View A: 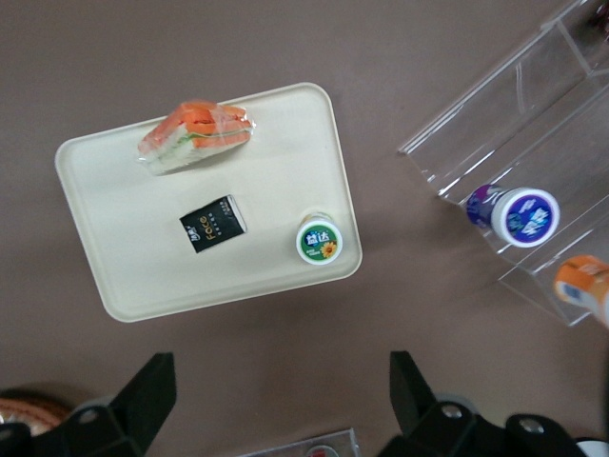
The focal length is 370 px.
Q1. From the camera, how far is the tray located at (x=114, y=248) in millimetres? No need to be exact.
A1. 524 mm

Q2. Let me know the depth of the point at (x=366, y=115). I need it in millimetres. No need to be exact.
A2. 486 mm

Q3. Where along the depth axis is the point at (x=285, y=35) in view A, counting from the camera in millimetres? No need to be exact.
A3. 469 mm

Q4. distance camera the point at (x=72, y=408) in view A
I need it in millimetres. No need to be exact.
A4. 573 mm

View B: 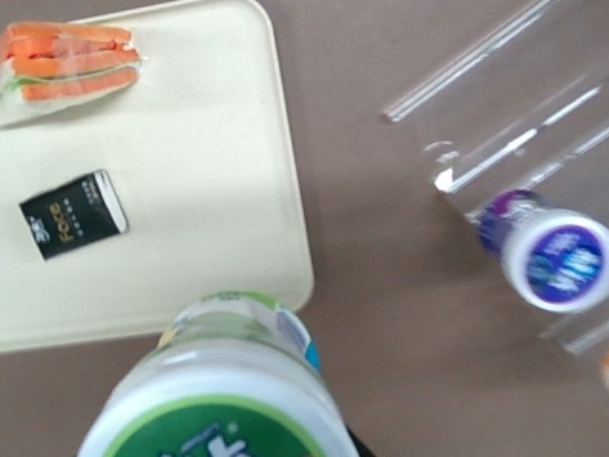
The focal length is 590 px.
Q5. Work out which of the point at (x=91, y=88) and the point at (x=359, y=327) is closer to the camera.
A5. the point at (x=91, y=88)

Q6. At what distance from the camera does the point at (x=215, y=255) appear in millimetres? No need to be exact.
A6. 505 mm

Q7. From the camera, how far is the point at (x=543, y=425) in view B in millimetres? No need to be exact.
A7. 538 mm

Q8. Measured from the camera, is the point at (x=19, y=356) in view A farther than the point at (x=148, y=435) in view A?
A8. yes

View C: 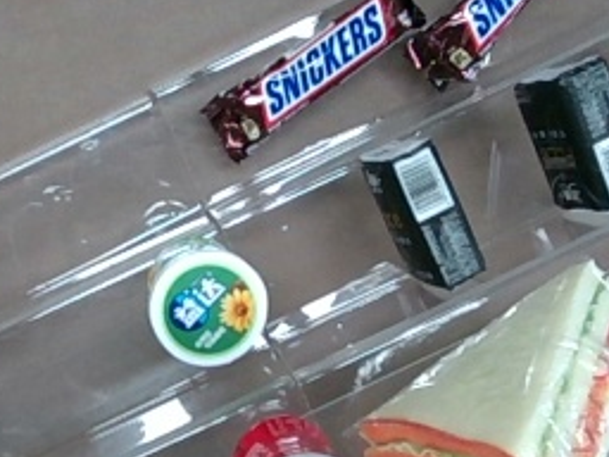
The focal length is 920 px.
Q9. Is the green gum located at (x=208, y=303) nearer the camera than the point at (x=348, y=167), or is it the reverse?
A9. the green gum located at (x=208, y=303)

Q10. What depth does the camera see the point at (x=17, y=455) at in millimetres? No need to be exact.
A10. 579 mm

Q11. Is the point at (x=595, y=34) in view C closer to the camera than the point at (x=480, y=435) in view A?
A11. no

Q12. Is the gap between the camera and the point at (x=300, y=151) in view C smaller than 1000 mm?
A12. yes

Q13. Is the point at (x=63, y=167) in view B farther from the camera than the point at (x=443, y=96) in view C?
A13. no

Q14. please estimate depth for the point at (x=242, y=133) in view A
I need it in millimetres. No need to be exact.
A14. 471 mm

